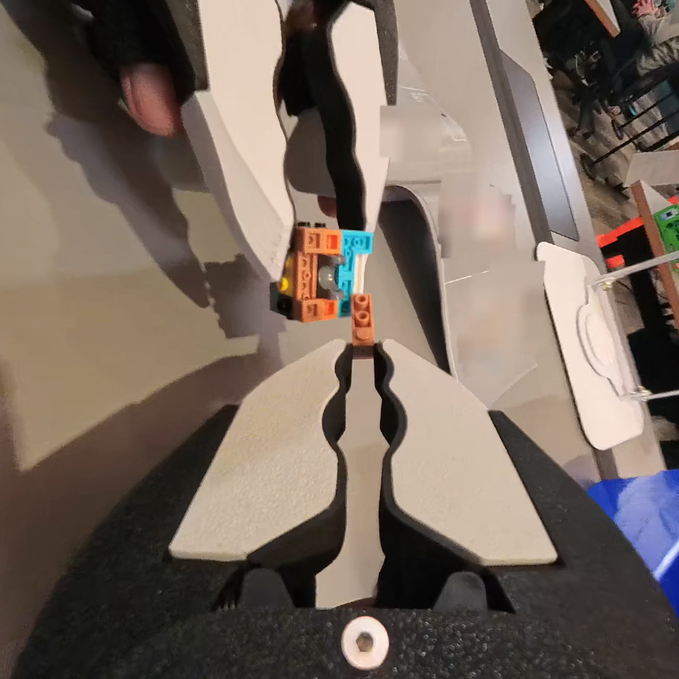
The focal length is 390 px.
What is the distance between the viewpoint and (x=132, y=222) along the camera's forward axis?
0.184 meters

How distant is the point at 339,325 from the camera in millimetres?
232

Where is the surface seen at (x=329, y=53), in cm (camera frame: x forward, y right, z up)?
(14.4, -0.2, 9.7)

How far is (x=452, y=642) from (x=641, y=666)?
0.085 feet

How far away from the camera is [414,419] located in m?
0.090

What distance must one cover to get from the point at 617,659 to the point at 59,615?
77mm

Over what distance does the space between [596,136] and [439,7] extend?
14.866 feet

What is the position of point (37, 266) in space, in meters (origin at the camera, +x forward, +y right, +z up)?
(0.158, -0.112, 0.025)

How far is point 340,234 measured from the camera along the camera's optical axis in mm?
144

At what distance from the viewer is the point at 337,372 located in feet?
0.364

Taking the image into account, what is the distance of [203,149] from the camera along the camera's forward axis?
124 mm

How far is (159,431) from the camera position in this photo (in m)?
0.161

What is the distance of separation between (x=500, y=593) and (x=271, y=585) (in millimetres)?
35

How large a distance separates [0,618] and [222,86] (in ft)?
0.558

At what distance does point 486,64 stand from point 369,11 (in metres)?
0.415

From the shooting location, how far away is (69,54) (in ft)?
0.634

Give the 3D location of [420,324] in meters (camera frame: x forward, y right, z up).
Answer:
(0.272, 0.059, 0.008)

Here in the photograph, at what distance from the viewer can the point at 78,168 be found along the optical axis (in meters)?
0.179
